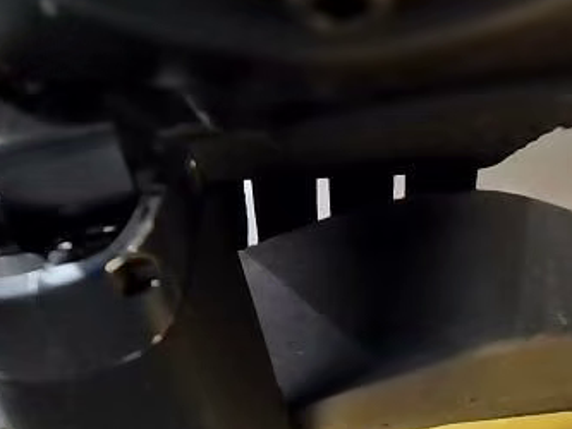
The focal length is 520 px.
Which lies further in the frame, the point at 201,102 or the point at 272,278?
the point at 272,278

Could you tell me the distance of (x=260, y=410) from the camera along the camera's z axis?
0.070m

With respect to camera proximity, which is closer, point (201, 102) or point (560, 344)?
point (201, 102)

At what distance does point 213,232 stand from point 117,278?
0.017m

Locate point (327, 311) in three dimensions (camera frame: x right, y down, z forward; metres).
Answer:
(0.007, 0.017, 0.088)

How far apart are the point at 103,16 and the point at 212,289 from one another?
0.102 ft

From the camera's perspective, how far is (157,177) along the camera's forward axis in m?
0.064

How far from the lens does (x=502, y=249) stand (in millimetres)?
92

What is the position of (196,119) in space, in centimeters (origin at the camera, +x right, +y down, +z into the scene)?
(-1.1, -1.1, 6.8)

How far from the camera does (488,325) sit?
0.265 feet

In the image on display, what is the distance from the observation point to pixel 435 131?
0.231 feet

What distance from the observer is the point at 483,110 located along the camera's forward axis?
0.065 m

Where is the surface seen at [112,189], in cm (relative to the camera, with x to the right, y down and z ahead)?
(-2.0, -0.3, 6.2)

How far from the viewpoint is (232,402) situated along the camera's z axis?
0.214 ft

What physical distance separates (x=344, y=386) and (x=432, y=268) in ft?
0.083

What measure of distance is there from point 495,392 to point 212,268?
0.196 feet

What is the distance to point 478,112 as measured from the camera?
2.58 inches

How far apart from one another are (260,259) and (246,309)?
31 mm

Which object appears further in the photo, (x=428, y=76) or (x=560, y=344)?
(x=560, y=344)

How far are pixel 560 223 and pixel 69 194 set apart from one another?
0.091 metres

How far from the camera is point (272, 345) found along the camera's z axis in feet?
0.279
